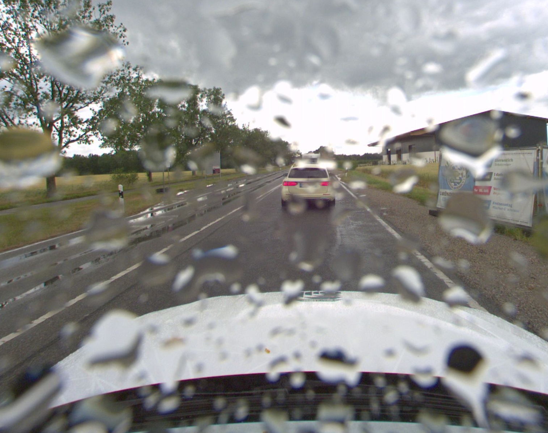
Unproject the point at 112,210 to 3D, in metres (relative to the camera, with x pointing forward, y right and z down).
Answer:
(14.77, -6.28, -0.32)

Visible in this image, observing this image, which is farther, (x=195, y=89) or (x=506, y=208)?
(x=195, y=89)

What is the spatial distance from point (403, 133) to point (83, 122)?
6333 cm

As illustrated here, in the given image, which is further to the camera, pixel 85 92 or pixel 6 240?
pixel 85 92

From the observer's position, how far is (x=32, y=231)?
10.9m

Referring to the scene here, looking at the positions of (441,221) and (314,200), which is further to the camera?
(314,200)

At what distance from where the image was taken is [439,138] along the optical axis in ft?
213

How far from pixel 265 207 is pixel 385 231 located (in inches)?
208

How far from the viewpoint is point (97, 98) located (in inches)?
824

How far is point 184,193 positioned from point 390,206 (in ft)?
45.0

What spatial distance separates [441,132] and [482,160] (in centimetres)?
6424

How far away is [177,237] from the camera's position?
781 cm

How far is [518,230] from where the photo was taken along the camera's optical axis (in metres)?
7.46

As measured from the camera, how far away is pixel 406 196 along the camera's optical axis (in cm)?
1526

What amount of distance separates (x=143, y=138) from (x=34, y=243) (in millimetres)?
31055

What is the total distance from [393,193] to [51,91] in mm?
22103

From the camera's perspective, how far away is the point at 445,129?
64344mm

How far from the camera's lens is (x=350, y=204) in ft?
39.6

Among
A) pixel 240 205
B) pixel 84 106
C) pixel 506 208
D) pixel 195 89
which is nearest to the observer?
pixel 506 208

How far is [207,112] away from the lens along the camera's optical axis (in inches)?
1932

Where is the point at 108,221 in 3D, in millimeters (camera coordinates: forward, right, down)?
(11381, -4943, 55)

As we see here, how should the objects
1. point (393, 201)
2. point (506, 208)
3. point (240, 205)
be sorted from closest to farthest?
1. point (506, 208)
2. point (240, 205)
3. point (393, 201)

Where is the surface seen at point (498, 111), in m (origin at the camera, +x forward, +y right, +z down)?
(62.54, 44.21, -19.92)
